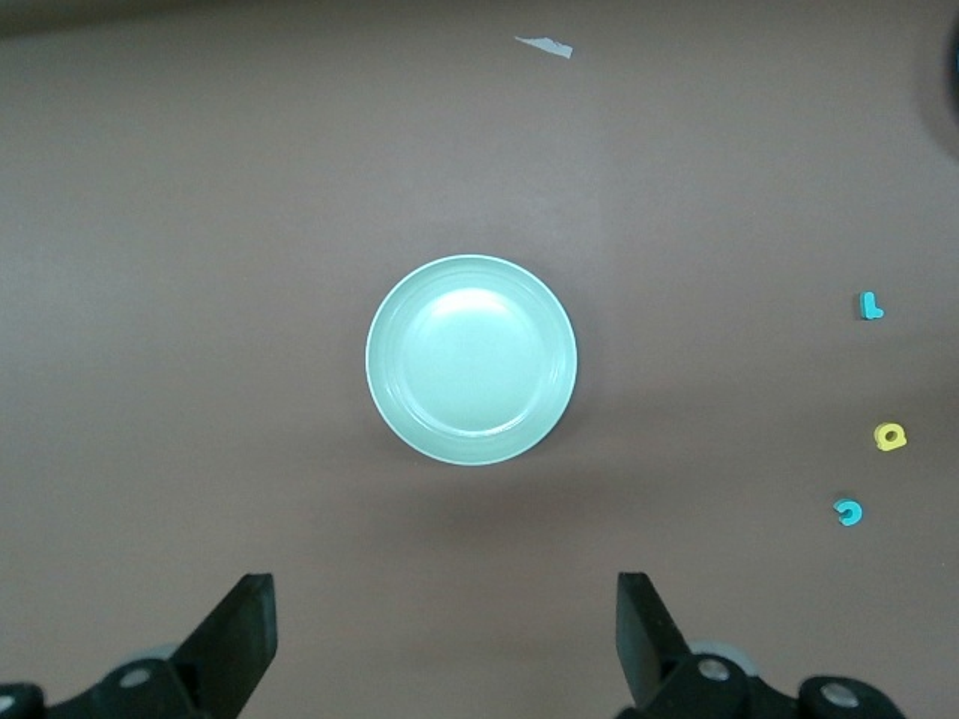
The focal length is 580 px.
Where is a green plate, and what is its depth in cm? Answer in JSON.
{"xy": [471, 343], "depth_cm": 55.3}
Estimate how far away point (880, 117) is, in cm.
52.7
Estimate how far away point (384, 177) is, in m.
0.55
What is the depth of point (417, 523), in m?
0.58
